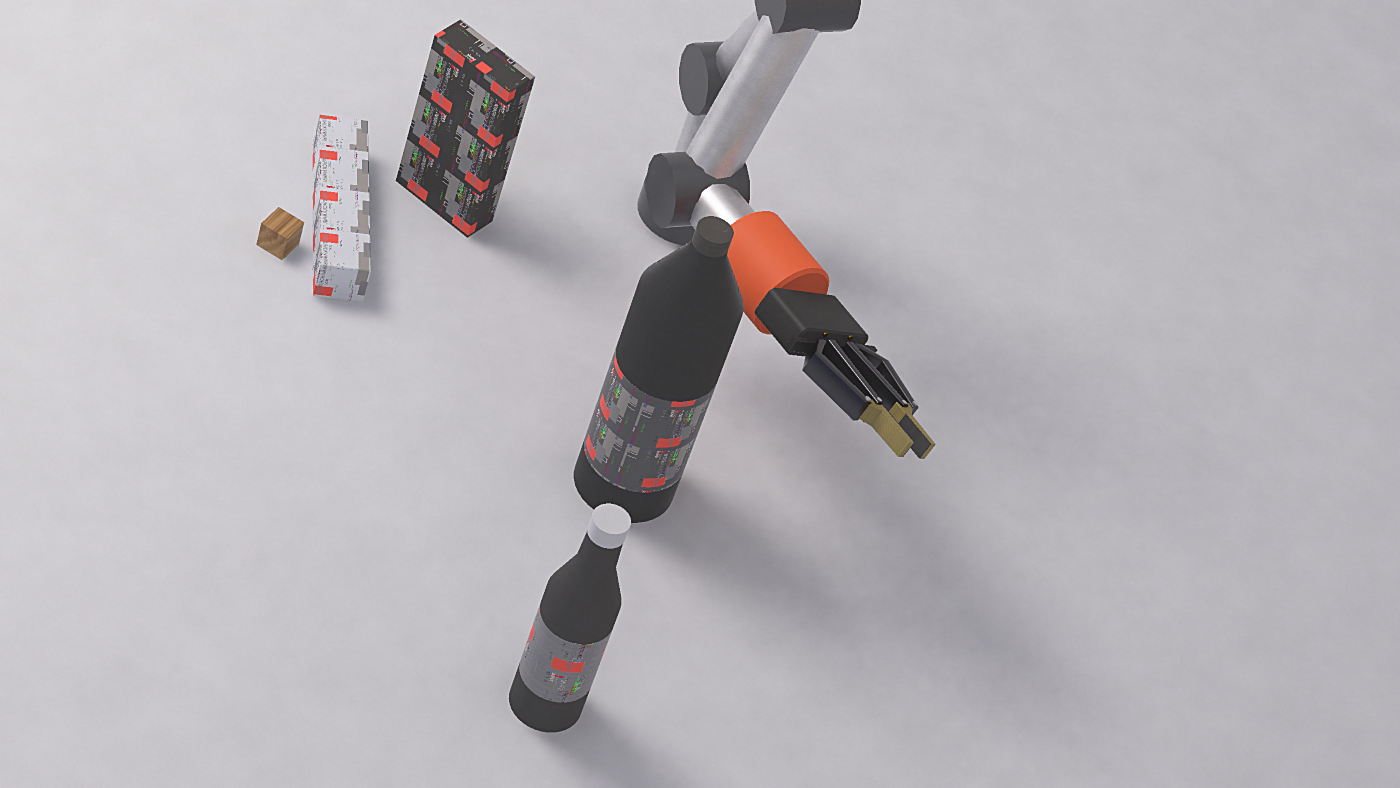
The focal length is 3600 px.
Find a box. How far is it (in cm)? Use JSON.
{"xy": [340, 208], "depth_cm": 313.9}
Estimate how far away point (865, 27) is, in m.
3.548
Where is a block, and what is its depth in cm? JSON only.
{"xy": [280, 233], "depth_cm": 311.8}
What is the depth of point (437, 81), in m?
3.135
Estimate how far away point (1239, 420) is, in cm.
330.4
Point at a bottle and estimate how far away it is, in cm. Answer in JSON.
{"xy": [572, 628], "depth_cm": 276.6}
